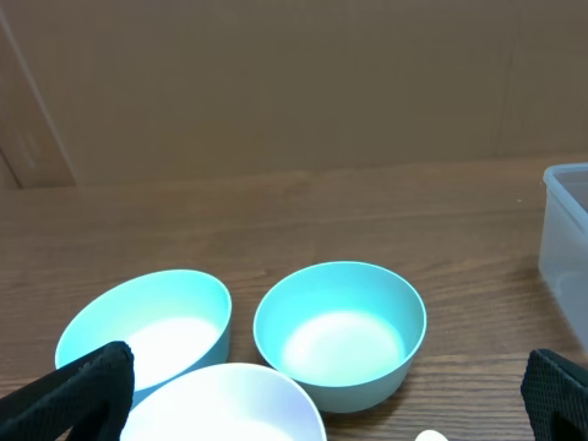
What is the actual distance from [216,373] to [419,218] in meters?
0.302

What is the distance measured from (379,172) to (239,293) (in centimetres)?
29.9

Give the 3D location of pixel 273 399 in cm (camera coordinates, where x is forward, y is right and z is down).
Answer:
(23.9, -1.2, 10.7)

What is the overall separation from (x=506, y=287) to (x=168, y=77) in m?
0.498

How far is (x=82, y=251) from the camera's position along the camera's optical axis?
489 mm

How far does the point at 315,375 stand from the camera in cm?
28.8

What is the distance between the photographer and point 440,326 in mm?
313

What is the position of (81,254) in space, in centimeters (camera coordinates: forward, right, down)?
(48.7, -24.6, 3.9)

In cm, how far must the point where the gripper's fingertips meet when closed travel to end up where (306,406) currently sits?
14.1

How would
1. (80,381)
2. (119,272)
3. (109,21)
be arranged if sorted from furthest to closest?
(109,21), (119,272), (80,381)

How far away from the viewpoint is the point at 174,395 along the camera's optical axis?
0.243 metres

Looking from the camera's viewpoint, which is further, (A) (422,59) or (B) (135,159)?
(B) (135,159)

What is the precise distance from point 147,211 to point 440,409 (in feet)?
1.474

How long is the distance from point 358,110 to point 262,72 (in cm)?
14.2

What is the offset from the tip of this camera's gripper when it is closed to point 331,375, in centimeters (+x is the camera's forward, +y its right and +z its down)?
(19.1, 1.9, 7.8)

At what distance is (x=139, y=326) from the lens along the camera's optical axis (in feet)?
1.136

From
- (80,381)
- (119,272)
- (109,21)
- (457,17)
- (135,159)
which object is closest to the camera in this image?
(80,381)

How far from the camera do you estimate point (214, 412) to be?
25.0 cm

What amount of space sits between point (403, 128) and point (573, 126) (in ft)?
0.821

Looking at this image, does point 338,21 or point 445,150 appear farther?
point 445,150

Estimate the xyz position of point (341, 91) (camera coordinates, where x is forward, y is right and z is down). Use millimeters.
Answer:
(550, 66, -180)

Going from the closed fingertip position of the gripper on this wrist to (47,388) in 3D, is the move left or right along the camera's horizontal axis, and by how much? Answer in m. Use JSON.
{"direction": "left", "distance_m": 0.051}

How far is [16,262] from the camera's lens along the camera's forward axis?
48.6cm

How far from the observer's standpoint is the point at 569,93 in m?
0.519

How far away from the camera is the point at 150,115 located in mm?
597

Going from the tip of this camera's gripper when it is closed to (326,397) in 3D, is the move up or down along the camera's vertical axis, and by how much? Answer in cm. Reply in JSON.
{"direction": "down", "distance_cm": 7.4}
